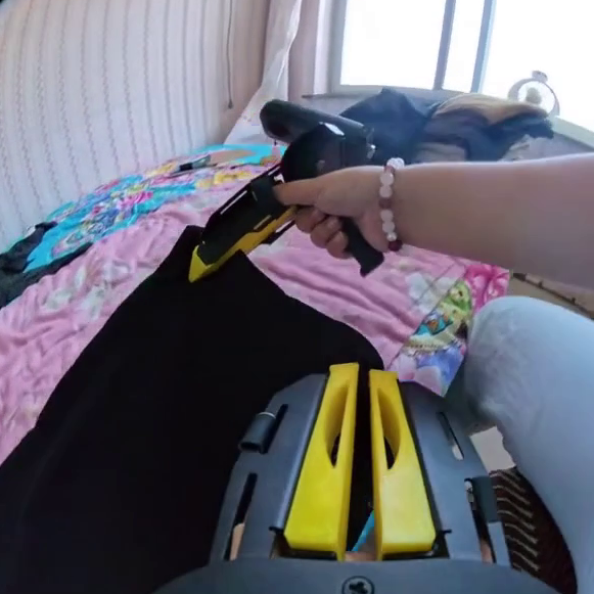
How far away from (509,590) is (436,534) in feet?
0.074

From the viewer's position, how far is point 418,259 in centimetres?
52.7

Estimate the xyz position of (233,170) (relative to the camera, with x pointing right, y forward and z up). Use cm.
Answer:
(-31.2, 132.5, 59.5)

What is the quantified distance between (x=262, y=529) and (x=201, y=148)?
249.4cm

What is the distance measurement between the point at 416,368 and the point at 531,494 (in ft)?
0.728

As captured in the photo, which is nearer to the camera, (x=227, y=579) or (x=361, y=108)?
(x=227, y=579)

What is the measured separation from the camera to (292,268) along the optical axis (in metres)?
0.522

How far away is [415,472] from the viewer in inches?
2.46

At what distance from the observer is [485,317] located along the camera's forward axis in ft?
1.376

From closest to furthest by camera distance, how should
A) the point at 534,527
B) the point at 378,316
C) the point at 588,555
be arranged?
1. the point at 588,555
2. the point at 534,527
3. the point at 378,316

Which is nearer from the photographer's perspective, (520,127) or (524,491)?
(524,491)

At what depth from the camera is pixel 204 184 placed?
45.86 inches

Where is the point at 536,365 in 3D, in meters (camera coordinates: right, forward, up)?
(0.292, 0.265, -0.072)

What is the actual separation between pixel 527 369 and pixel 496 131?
62.8 cm

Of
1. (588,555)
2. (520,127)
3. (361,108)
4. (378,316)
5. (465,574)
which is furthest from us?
(361,108)

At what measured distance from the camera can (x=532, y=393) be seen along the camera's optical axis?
254mm

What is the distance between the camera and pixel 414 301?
42.9 centimetres

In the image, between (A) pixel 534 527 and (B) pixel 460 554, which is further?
(A) pixel 534 527

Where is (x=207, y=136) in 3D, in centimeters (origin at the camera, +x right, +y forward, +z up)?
(-76.8, 218.8, 130.1)

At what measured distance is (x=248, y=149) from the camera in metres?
1.775

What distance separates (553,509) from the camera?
0.520ft

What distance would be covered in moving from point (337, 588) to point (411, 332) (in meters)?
0.379

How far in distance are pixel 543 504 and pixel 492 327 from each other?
0.282 meters
